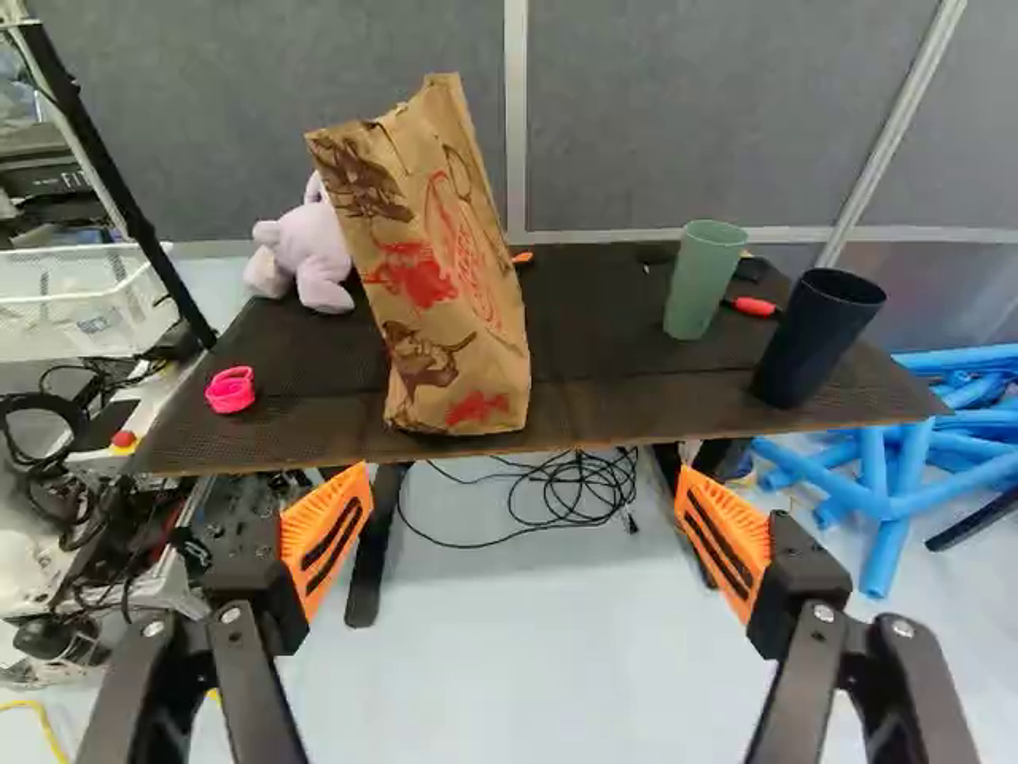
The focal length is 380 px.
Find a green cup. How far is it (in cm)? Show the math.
Pixel: (703, 279)
Endpoints: (688, 341), (719, 222)
Apparent size = √((719 − 688)² + (341 − 222)²) = 123 px
True size ≈ 18.4 cm
Depth = focal length × true size ÷ apparent size = 380 × 18.4 ÷ 123 = 56.8 cm
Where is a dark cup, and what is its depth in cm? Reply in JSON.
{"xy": [818, 336], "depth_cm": 45.4}
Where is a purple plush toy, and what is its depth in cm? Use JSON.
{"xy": [309, 250], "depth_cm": 63.4}
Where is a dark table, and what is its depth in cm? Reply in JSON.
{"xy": [597, 374], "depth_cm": 57.0}
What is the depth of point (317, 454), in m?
0.456
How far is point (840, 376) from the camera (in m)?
0.599
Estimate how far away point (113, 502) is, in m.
0.610
